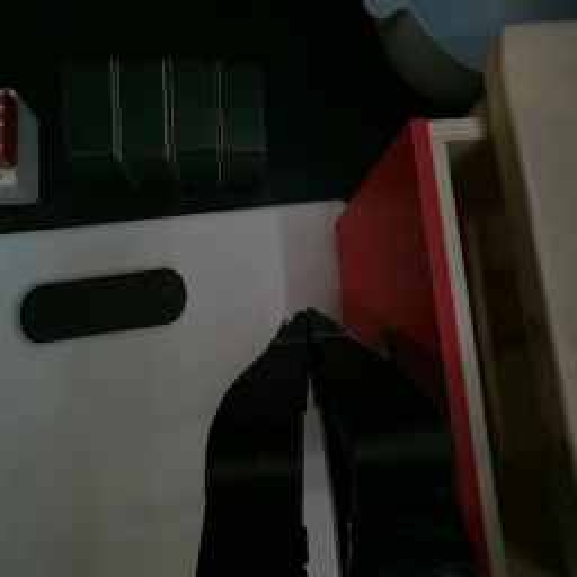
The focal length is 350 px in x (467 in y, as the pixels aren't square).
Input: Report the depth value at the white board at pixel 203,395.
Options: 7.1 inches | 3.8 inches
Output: 7.1 inches
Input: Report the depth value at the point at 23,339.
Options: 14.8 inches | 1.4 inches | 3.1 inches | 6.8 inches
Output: 6.8 inches
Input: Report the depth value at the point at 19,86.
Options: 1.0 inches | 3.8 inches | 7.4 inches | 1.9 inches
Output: 7.4 inches
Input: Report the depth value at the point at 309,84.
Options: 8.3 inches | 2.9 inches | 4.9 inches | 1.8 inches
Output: 8.3 inches
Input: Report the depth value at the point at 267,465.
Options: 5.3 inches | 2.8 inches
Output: 2.8 inches
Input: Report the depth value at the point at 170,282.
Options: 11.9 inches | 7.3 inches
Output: 7.3 inches
